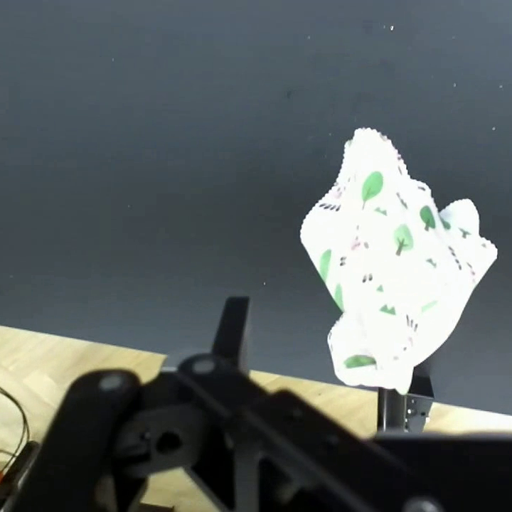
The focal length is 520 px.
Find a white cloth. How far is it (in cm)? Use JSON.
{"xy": [402, 254], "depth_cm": 25.5}
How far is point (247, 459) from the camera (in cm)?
9.5
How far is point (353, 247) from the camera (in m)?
0.271
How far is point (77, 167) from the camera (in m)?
0.539
